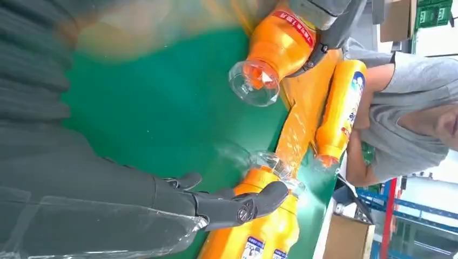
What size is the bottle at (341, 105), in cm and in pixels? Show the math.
Actual size ≈ 28.5 cm
Endpoints: (322, 170), (355, 60)
Size in the image = √((355 − 322)² + (170 − 60)²) = 115 px
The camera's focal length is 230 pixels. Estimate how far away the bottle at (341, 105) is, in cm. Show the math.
Distance = focal length × actual size / size in the image = 230 × 28.5 / 115 = 57.0 cm
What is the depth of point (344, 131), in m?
0.54
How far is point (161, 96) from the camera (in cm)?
23.5
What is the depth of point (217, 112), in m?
0.30
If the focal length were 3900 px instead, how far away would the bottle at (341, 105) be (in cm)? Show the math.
Distance = focal length × actual size / size in the image = 3900 × 28.5 / 115 = 966.5 cm
